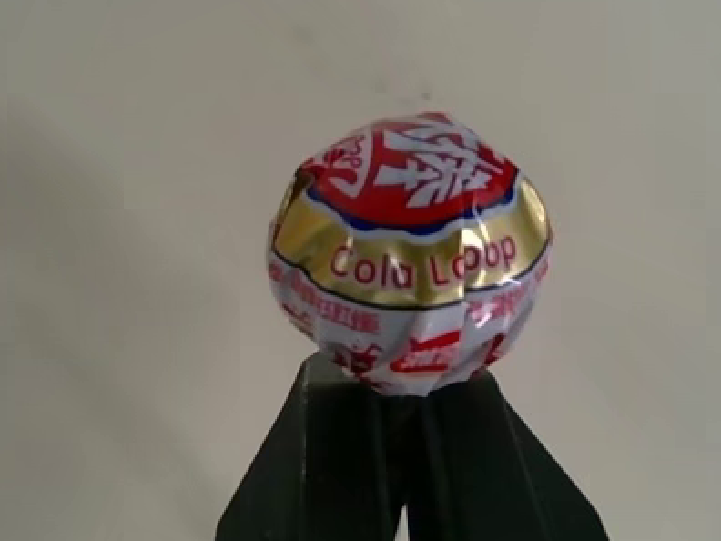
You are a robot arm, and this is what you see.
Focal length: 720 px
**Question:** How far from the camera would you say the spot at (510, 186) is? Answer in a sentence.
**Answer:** The distance from the camera to the spot at (510, 186) is 7.5 centimetres.

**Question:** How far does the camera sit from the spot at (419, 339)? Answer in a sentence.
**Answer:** The photo places the spot at (419, 339) at a depth of 7.0 centimetres.

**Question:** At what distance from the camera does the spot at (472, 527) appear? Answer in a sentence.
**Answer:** The z-distance from the camera to the spot at (472, 527) is 6.3 centimetres.

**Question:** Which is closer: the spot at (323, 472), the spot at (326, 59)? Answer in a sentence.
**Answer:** Of the spot at (323, 472) and the spot at (326, 59), nearest the camera position is the spot at (323, 472).

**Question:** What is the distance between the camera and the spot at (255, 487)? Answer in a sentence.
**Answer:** The distance between the lens and the spot at (255, 487) is 6.8 centimetres.

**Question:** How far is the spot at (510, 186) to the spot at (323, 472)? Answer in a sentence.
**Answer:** The segment joining the spot at (510, 186) and the spot at (323, 472) has a length of 3.4 centimetres.

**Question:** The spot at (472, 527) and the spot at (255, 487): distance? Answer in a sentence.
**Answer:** The spot at (472, 527) and the spot at (255, 487) sit about 2.1 centimetres from each other.

